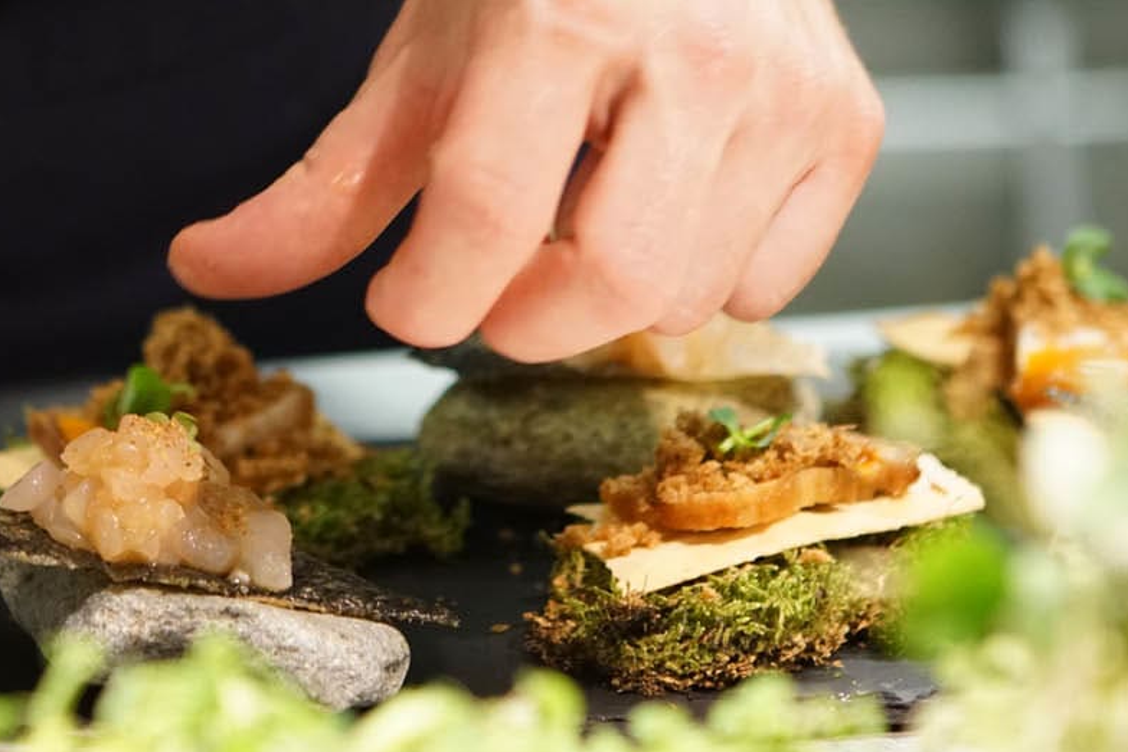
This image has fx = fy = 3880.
The estimated depth of the gray river stone at 183,618 from the camera is 62.9 centimetres.
From where the picture was taken, the green leafy garnish pile at 697,623 is about 65.7 centimetres away.
The gray river stone at 183,618 lies at a distance from the nori seaweed chip at 196,582 of about 1.6 centimetres.
The nori seaweed chip at 196,582 is at a depth of 64.4 centimetres.
The 3D distance between the point at 52,215 and the green leafy garnish pile at 697,623 comes to 24.2 centimetres.
The point at 52,215 has a depth from the camera of 85.1 centimetres.
The segment joining the point at 29,601 and the point at 661,587 has a length of 10.7 centimetres.
